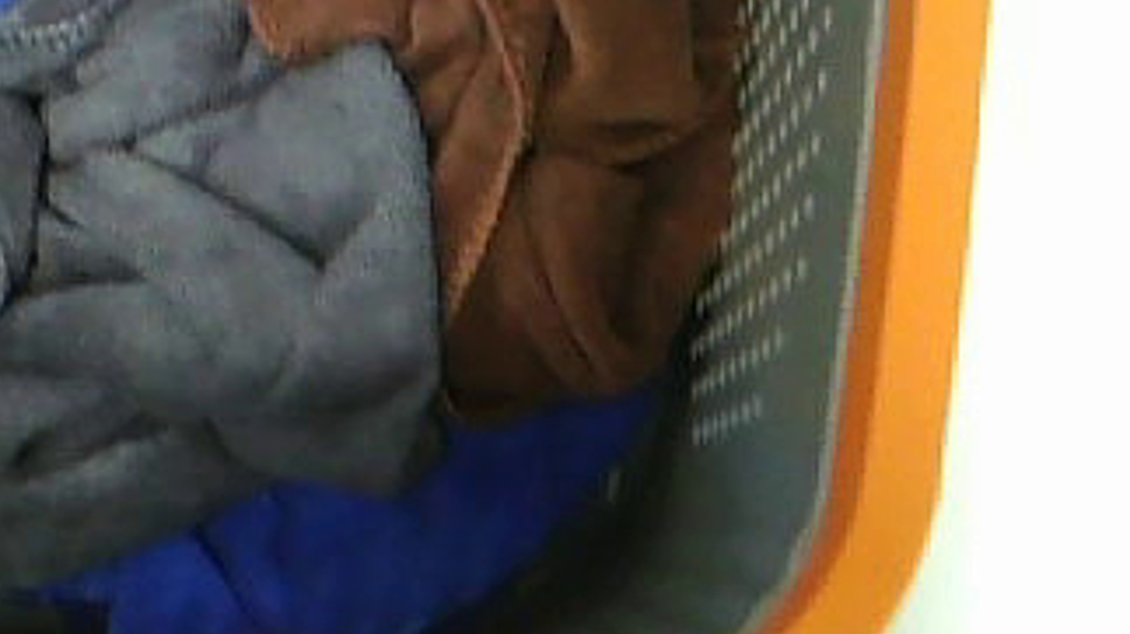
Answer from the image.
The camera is 41.0 centimetres above the table.
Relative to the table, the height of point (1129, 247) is 0.0 centimetres.
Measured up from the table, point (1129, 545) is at 0.0 centimetres.
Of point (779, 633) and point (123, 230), point (123, 230) is lower.
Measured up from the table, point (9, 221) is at 7.0 centimetres.
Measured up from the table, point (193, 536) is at 5.4 centimetres.
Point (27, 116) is 6.5 centimetres above the table.
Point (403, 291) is 8.7 centimetres above the table.
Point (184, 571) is 5.4 centimetres above the table.
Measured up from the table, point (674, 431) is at 4.5 centimetres.
